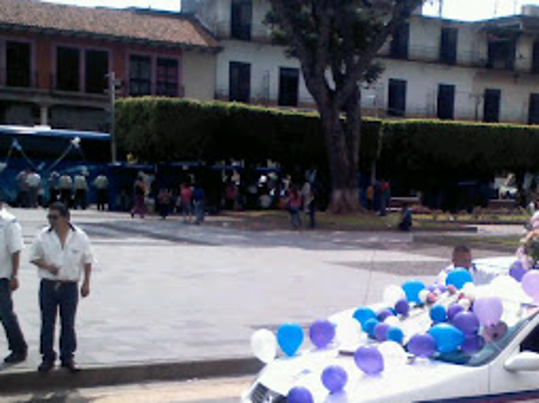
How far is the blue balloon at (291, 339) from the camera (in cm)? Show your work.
Edge pixels: (290, 322), (290, 356)
Real size ≈ 25.5 cm
Size in the image = 356 − 322 = 34 px
Focal length ≈ 980 px
Depth = focal length × real size / size in the image = 980 × 25.5 / 34 = 735.0 cm
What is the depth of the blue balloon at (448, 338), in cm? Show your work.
Edge pixels: (430, 335), (464, 335)
Real size ≈ 23.9 cm
Size in the image = 464 − 430 = 34 px
Depth = focal length × real size / size in the image = 980 × 23.9 / 34 = 688.9 cm
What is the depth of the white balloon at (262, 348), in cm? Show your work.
Edge pixels: (265, 328), (265, 364)
Real size ≈ 26.9 cm
Size in the image = 364 − 328 = 36 px
Depth = focal length × real size / size in the image = 980 × 26.9 / 36 = 732.3 cm
